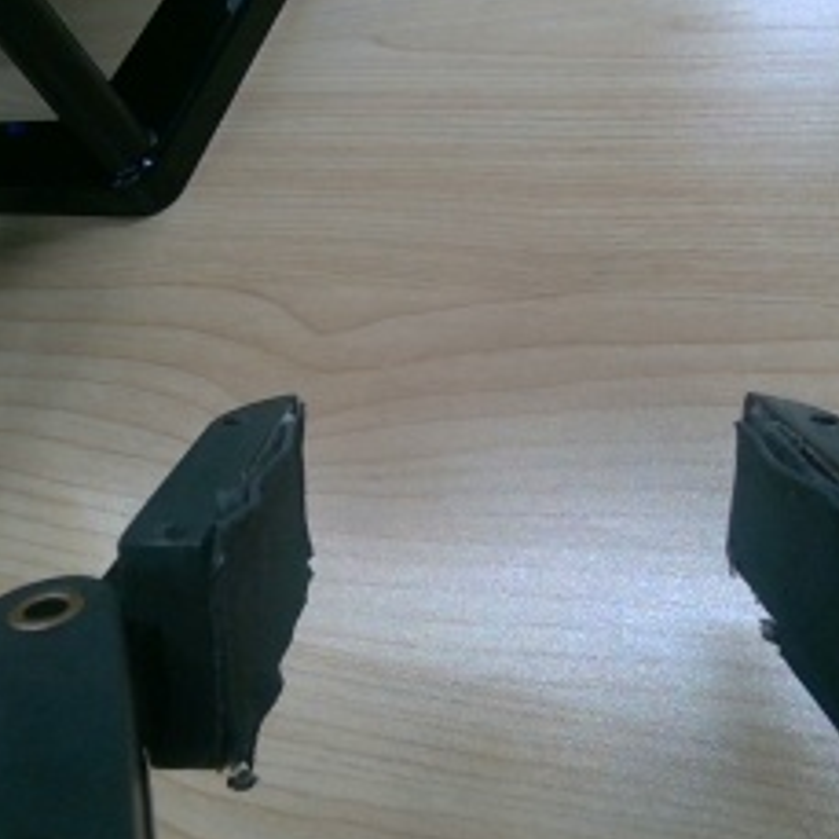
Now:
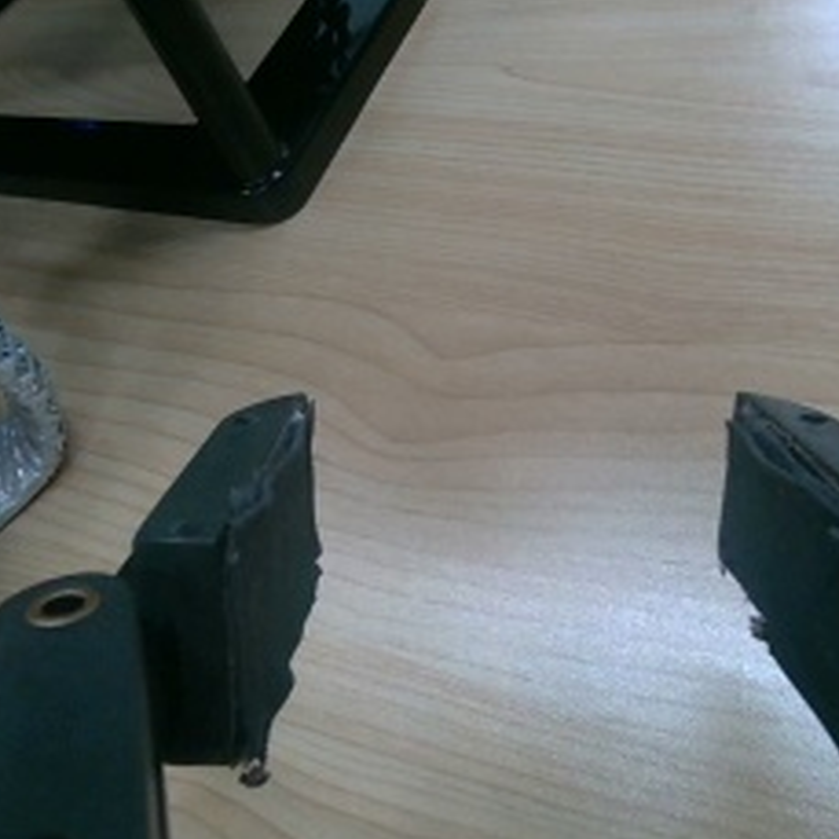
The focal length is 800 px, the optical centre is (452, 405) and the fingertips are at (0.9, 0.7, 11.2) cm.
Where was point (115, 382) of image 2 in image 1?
out of view
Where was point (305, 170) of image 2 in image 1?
[179, 156]
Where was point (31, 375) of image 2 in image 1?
out of view
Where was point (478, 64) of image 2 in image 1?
[347, 37]
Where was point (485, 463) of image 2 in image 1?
[370, 436]
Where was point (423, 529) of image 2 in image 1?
[339, 511]
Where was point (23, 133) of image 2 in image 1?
out of view
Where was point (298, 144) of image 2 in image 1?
[167, 130]
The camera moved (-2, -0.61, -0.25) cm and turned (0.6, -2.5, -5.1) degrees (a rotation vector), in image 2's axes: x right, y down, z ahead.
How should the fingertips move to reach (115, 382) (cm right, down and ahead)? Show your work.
In image 1: out of view, so can't triangulate
Depth ~ 22.9 cm
Right of the camera = (x - centre x) * depth / focal length = (115 - 452) * 22.9 / 800 = -9.6 cm
Down from the camera = (y - centre y) * depth / focal length = (382 - 405) * 22.9 / 800 = -0.7 cm
Offset = (right, down, depth) - fingertips = (-9.6, -0.7, 22.9) - (0.9, 0.7, 11.2) = (-10.5, -1.4, 11.7) cm
Between the fingers? no
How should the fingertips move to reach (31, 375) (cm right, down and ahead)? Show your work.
In image 1: out of view, so can't triangulate
Depth ~ 19.7 cm
Right of the camera = (x - centre x) * depth / focal length = (31 - 452) * 19.7 / 800 = -10.4 cm
Down from the camera = (y - centre y) * depth / focal length = (375 - 405) * 19.7 / 800 = -0.7 cm
Offset = (right, down, depth) - fingertips = (-10.4, -0.7, 19.7) - (0.9, 0.7, 11.2) = (-11.3, -1.4, 8.5) cm
Between the fingers? no
